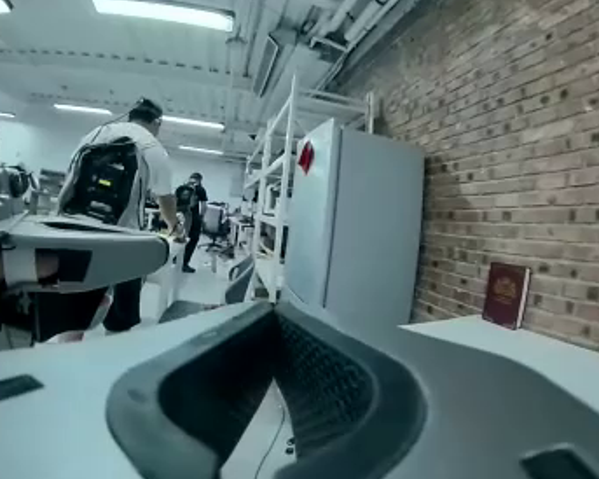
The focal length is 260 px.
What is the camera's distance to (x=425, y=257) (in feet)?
4.517

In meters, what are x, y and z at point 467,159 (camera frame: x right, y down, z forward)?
(0.795, -0.335, 1.097)

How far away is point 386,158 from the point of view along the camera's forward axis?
47.54 inches

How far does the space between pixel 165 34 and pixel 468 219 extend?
3444 mm

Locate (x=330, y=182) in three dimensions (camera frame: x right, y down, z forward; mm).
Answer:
(140, -244, 1132)

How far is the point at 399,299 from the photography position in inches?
52.33

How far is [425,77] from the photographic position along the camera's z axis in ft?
4.282

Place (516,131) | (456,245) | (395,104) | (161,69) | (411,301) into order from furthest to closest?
(161,69) → (395,104) → (411,301) → (456,245) → (516,131)

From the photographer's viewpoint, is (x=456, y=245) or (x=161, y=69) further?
(x=161, y=69)

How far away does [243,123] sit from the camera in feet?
12.612

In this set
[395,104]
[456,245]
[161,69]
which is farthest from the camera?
[161,69]

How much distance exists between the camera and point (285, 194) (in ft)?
5.381

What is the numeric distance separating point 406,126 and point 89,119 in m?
4.627

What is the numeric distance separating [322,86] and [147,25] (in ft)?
7.165

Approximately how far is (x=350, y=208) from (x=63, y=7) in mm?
3690

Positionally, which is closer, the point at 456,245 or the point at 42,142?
the point at 456,245

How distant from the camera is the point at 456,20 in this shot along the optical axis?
996 mm

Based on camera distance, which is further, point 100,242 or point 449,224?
point 449,224

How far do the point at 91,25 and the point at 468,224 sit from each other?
13.549ft

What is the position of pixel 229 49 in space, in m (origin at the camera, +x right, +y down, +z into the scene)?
(-0.836, -2.253, 2.561)

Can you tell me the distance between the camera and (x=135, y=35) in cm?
221.5

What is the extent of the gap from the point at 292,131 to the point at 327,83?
54.74 inches

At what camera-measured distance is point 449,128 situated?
118.1 cm
